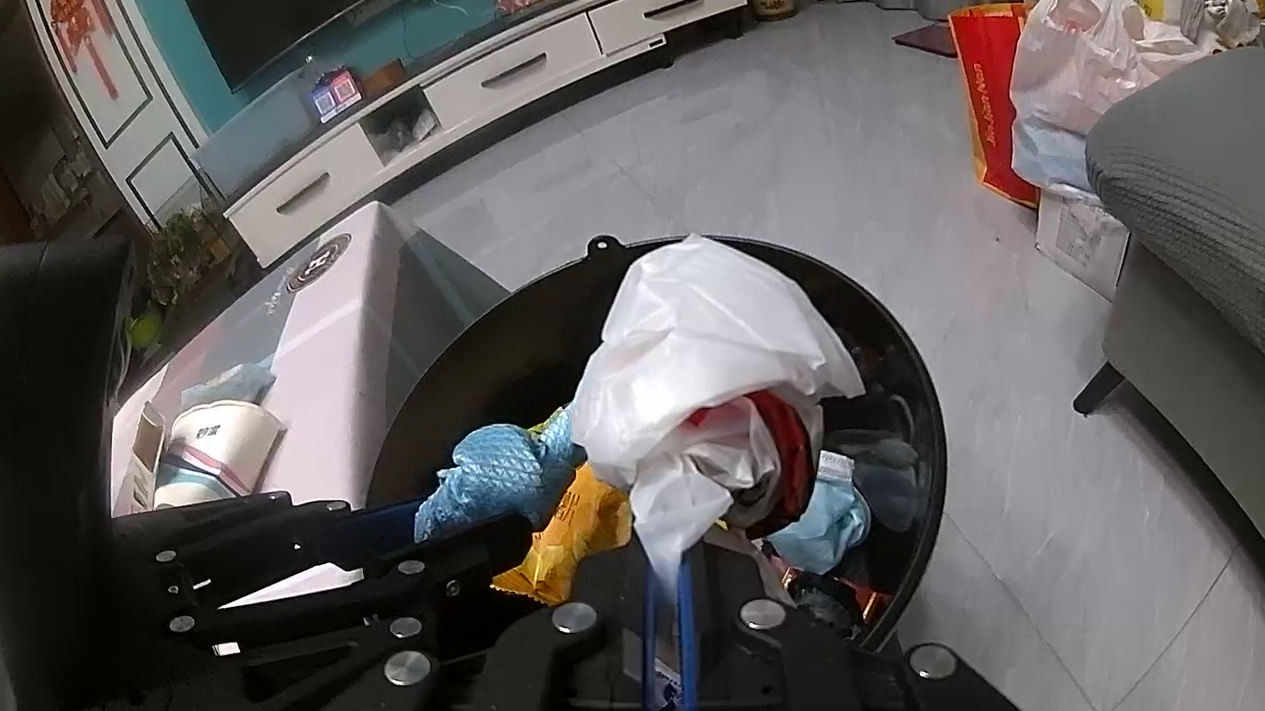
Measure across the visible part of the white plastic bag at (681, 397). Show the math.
Real size: about 6.0 cm
Edge pixels: (601, 478), (795, 283)
Size in pixels = sqrt((795 - 601)^2 + (478 - 283)^2) = 275 px
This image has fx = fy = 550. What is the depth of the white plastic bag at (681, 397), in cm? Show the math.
Depth = focal length * real size / size in pixels = 550 * 6.0 / 275 = 12.0 cm
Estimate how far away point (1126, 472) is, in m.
0.48
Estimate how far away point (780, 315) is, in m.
0.12
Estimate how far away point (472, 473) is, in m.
0.16
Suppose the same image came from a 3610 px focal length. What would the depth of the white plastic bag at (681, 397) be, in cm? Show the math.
Depth = focal length * real size / size in pixels = 3610 * 6.0 / 275 = 78.8 cm
